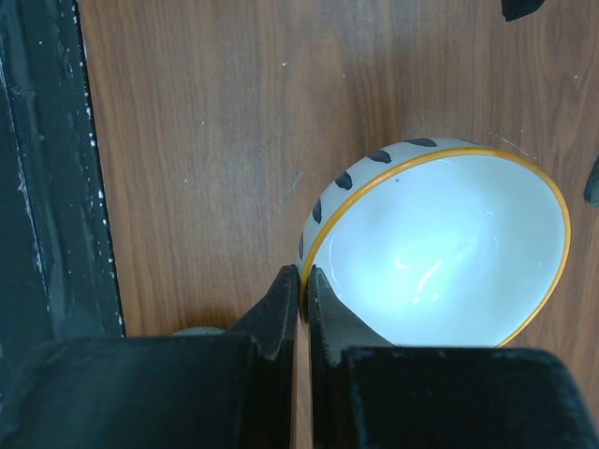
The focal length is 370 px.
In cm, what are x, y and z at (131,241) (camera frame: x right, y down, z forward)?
(-15.1, 1.0, 31.6)

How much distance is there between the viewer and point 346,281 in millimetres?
166

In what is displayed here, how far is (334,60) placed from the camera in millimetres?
282

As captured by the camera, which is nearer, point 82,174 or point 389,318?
point 389,318

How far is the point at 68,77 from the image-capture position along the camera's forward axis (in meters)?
0.29

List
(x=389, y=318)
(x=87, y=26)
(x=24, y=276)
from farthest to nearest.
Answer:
(x=24, y=276), (x=87, y=26), (x=389, y=318)

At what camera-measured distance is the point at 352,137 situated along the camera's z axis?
29.4 centimetres

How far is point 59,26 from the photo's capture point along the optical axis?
0.28 m

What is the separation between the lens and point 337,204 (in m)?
0.12

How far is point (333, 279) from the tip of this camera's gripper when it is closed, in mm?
19

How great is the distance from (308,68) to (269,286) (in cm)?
18.2

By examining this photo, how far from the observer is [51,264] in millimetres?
317

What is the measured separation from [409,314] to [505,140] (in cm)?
19.6

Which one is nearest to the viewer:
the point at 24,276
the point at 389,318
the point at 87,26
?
the point at 389,318

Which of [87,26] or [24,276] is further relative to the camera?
[24,276]

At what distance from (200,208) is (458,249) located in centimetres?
21.3

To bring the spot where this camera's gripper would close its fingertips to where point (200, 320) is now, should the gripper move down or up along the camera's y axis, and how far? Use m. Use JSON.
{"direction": "down", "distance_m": 0.063}

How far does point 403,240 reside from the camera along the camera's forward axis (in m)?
0.17

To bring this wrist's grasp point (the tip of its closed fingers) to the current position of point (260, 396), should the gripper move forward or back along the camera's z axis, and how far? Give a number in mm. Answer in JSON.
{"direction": "back", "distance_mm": 100}

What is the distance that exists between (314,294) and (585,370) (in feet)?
1.16

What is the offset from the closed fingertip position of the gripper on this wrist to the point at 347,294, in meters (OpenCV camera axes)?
(0.020, 0.011, 0.017)

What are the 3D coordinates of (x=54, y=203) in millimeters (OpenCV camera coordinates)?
(-212, -23, 306)

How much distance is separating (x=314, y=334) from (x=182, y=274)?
0.866 feet

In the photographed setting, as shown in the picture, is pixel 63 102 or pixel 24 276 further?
pixel 24 276

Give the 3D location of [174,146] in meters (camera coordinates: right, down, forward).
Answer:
(-0.108, -0.068, 0.298)

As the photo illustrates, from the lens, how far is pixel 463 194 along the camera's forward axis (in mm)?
156

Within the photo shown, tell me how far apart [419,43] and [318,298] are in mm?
251
